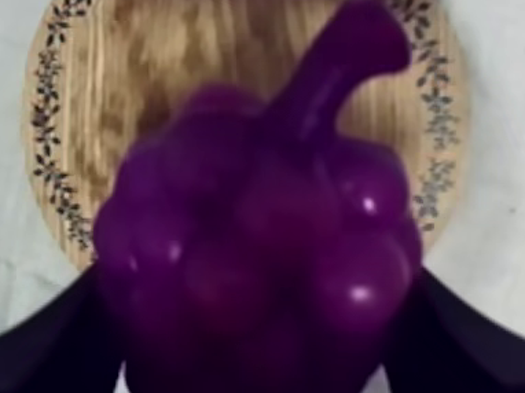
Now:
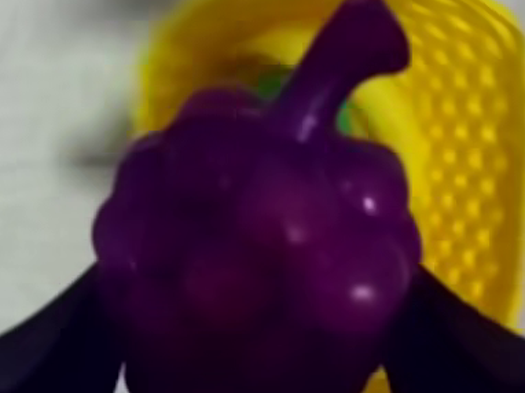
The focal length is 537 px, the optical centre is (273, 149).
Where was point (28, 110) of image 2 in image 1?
out of view
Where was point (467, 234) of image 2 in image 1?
out of view
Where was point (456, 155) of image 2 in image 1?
out of view
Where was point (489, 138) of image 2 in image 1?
out of view
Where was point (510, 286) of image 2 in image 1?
out of view
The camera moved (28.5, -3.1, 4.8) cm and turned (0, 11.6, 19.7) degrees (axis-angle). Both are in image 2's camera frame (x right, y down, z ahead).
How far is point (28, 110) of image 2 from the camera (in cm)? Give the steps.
In image 1: out of view, so can't triangulate
Estimated depth ≈ 30.4 cm
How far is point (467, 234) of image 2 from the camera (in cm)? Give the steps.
In image 1: out of view, so can't triangulate
Estimated depth ≈ 28.5 cm
